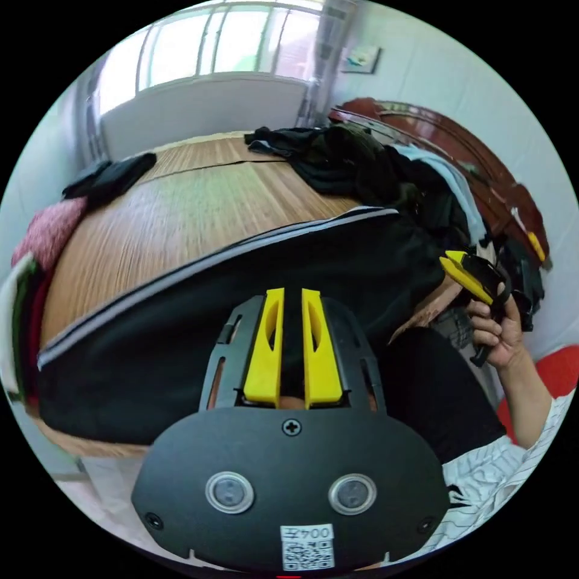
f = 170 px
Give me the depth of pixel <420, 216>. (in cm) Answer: 70.2
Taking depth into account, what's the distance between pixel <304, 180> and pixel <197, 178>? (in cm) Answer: 52.4
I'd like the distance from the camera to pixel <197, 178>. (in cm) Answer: 65.7
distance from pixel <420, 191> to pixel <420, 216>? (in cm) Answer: 17.0
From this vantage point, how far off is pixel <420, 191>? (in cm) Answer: 69.7
